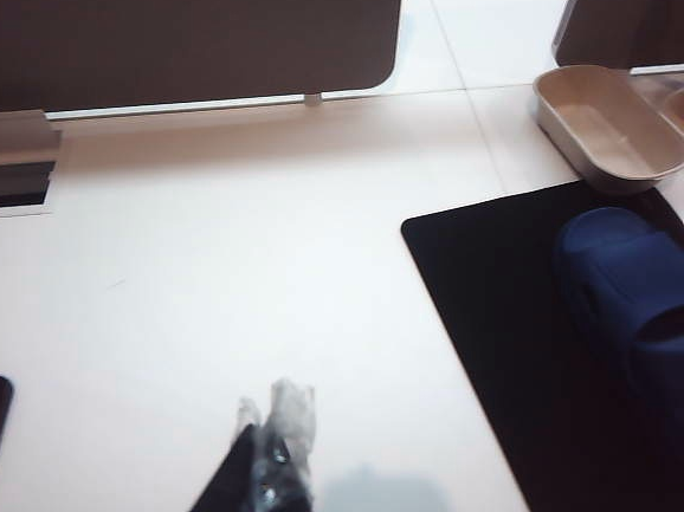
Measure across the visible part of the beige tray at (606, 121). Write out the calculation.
True size ≈ 11.5 cm
Opposite edges: (567, 161), (640, 95)
Size in the image = sqrt((640 - 567)^2 + (161 - 95)^2) = 98 px
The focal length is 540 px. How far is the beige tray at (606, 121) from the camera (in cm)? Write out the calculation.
Depth = focal length * true size / size in the image = 540 * 11.5 / 98 = 63.4 cm
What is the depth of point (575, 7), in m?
0.63
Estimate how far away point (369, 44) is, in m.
0.63
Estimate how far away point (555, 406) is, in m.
0.46
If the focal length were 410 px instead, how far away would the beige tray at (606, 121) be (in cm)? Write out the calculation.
Depth = focal length * true size / size in the image = 410 * 11.5 / 98 = 48.1 cm
